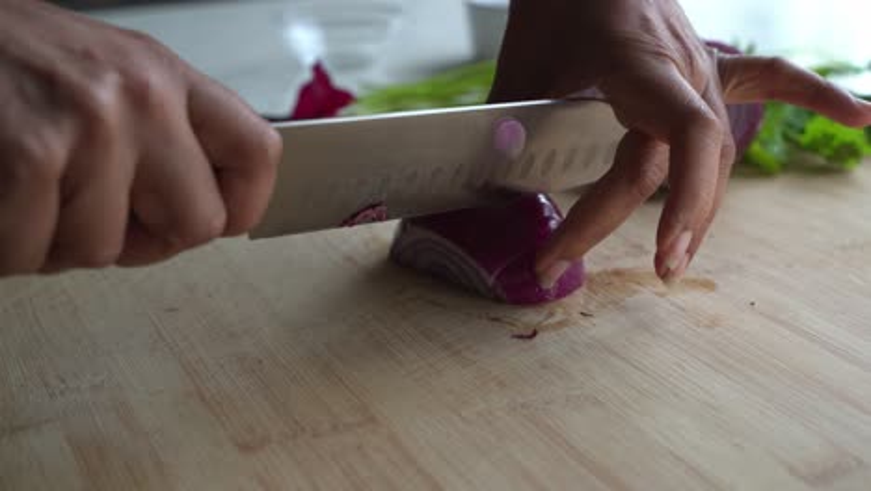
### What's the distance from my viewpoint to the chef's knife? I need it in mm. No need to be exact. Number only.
673

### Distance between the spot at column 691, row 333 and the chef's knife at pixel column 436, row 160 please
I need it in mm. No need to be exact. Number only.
147

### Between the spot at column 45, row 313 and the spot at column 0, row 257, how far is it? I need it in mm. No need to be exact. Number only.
182

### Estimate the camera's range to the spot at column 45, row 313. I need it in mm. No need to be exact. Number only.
707

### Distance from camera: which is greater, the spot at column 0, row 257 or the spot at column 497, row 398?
spot at column 497, row 398

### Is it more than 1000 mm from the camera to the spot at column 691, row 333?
no

